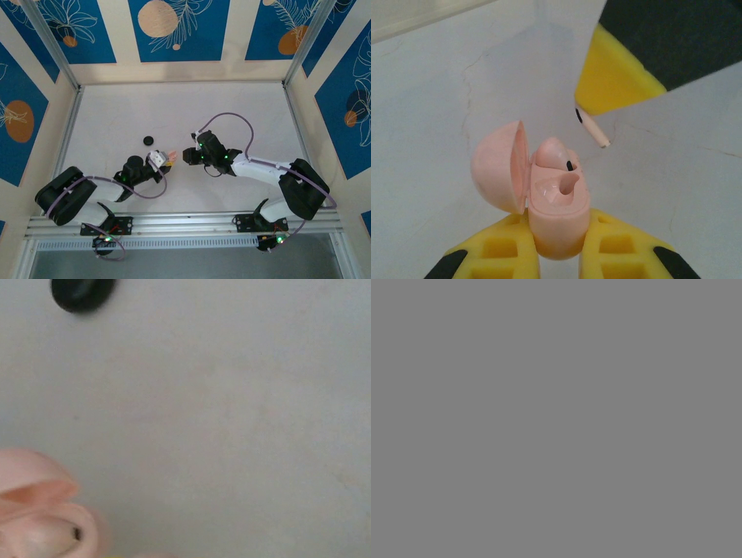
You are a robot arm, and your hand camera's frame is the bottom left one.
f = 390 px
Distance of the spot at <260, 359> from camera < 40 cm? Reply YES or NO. YES.
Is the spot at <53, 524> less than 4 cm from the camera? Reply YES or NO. NO.
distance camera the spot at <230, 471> 18.6 cm.
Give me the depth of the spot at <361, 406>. 16.6 cm.
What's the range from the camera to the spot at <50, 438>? 25.1 cm.
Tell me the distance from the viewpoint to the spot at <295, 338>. 18.6 cm.
